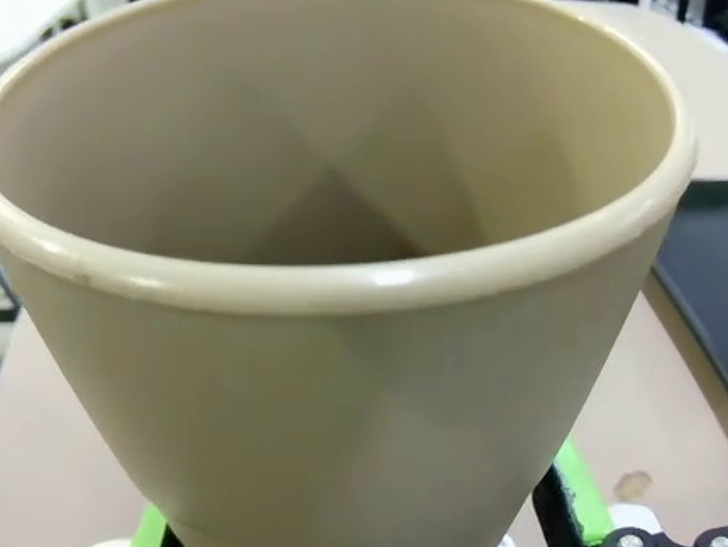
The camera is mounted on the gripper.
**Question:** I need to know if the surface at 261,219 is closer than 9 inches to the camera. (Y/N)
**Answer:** Y

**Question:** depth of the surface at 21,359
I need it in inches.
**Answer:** 9.3 inches.

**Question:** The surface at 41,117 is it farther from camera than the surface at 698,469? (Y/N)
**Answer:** N

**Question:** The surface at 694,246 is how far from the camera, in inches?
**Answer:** That's 11.5 inches.

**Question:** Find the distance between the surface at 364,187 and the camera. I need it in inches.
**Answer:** The surface at 364,187 sits about 4.5 inches away.

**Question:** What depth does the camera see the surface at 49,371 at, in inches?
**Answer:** Looks like 9.2 inches.

